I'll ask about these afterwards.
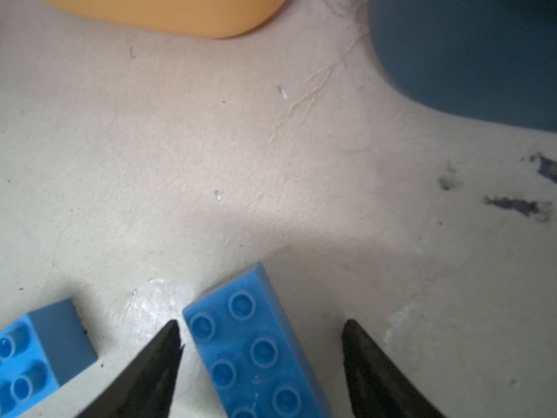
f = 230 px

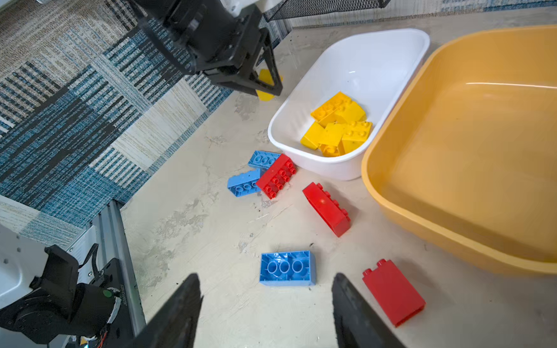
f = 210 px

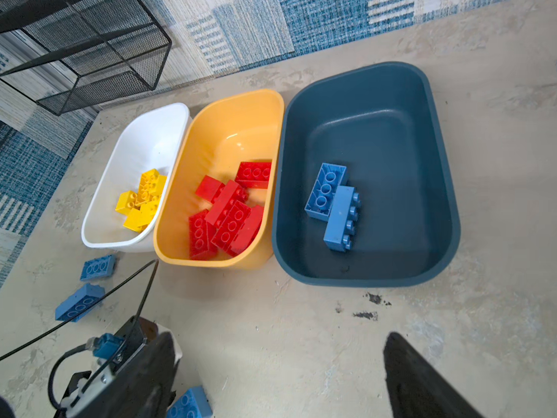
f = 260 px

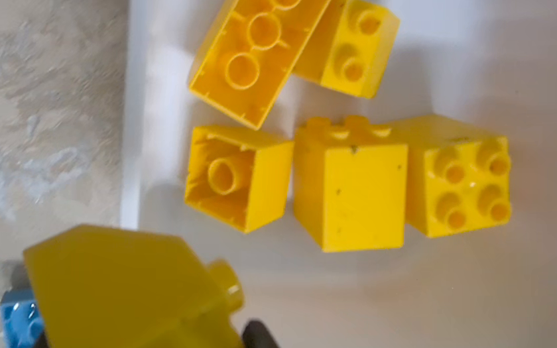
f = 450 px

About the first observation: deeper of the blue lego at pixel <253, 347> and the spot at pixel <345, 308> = spot at pixel <345, 308>
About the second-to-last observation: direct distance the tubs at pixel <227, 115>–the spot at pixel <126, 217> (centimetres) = 25
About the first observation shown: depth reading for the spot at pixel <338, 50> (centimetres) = 11
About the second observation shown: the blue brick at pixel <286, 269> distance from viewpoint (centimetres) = 27
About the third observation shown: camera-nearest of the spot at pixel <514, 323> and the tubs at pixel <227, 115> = spot at pixel <514, 323>
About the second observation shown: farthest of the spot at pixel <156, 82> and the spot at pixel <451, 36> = spot at pixel <156, 82>
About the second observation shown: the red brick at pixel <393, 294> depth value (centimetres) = 20
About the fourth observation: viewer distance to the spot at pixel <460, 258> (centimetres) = 22
